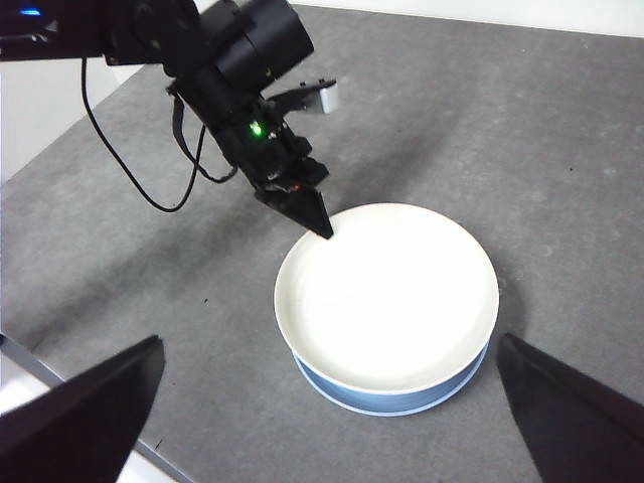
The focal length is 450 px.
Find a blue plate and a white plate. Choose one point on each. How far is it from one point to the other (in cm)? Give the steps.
Blue plate: pixel (403, 404), depth ≈ 39.4 cm
White plate: pixel (387, 296), depth ≈ 43.3 cm
Difference across the image ≈ 8.9 cm
Depth difference = 43.3 − 39.4 = 3.9 cm
Straight-line distance = √(difference across the image² + depth difference²) = √(8.9² + 3.9²) = 9.7 cm
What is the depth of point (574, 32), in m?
0.700
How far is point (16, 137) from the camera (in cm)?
74.4
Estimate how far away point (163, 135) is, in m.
0.747
